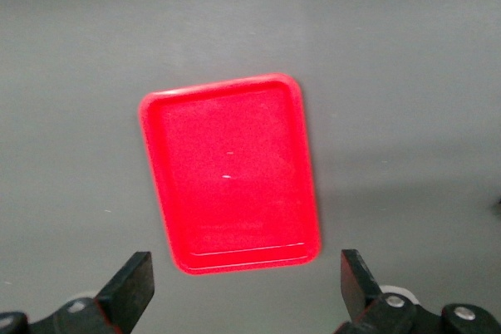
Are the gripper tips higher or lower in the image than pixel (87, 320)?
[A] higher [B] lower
[A]
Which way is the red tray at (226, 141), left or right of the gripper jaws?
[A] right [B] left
[B]
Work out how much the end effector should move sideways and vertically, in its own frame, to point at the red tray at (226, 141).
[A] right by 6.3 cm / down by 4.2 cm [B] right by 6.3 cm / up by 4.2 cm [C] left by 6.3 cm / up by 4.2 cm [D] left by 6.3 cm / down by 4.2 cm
[C]
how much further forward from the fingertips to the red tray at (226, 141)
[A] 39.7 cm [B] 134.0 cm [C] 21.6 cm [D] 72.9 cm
[A]
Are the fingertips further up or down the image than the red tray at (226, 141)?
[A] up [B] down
[B]
